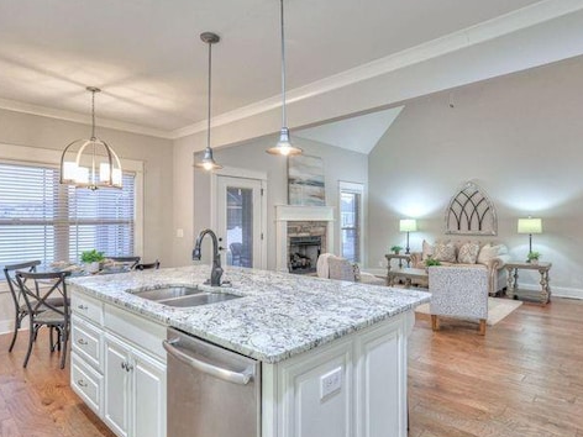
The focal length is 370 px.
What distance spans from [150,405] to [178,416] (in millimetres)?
335

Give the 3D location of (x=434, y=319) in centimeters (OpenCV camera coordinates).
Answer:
(172, 121, 435)

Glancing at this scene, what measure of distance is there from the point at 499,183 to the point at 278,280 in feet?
18.8

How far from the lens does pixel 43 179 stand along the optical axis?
4.81m

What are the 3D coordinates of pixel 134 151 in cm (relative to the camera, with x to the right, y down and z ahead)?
(-220, -95, 549)

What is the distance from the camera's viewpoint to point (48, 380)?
3218mm

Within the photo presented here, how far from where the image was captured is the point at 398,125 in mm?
8173

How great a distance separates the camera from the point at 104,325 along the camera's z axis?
234cm

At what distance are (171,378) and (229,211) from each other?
14.5 ft

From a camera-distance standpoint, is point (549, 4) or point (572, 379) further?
point (572, 379)

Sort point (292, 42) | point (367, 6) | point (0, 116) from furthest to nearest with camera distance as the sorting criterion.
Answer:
point (0, 116) > point (292, 42) > point (367, 6)

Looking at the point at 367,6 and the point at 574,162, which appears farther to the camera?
the point at 574,162

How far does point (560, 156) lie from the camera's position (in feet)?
19.5

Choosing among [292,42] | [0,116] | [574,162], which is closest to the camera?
[292,42]

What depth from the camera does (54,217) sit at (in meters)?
4.86

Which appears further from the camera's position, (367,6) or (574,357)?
(574,357)

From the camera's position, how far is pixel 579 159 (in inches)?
226

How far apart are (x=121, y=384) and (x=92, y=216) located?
356 cm

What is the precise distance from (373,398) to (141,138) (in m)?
5.04

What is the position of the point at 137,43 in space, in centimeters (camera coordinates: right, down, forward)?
(-117, -134, 300)

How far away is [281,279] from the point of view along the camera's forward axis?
274 centimetres

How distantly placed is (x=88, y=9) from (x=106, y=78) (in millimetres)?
1259

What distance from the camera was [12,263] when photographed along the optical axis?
15.1 ft
